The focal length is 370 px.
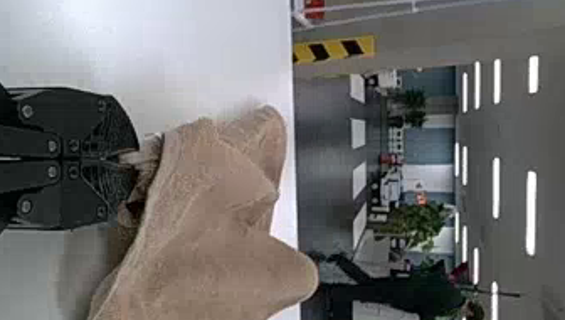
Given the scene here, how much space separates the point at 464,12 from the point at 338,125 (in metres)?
3.635

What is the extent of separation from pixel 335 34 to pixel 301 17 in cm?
28.0

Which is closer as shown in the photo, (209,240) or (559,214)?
(209,240)

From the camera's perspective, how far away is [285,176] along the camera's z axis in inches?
23.31

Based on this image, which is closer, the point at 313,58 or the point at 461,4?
the point at 461,4

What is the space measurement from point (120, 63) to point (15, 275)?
15.5 cm

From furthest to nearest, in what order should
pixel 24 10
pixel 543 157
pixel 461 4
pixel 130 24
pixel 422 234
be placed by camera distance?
pixel 422 234
pixel 543 157
pixel 461 4
pixel 130 24
pixel 24 10

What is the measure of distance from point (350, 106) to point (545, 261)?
11.674ft

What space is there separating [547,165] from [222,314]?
581.6 cm

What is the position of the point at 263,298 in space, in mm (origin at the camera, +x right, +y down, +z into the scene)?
(-21, 146, 383)

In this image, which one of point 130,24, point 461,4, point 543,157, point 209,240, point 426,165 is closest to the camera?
point 130,24

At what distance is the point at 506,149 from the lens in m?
6.870

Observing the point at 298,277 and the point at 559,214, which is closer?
the point at 298,277

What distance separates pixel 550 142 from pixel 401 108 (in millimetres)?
8093

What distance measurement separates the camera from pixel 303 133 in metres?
3.700

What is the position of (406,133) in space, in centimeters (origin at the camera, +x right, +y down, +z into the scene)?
(420.7, -89.4, 1277.5)

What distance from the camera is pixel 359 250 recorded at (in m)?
7.391

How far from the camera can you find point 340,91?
221.44 inches

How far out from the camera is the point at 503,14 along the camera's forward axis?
5.944 feet

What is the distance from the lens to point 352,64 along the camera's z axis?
2418mm

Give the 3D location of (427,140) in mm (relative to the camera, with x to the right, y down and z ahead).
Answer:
(4839, -647, 12505)

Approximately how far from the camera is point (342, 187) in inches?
222.08

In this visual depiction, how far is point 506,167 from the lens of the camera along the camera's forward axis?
682.3cm
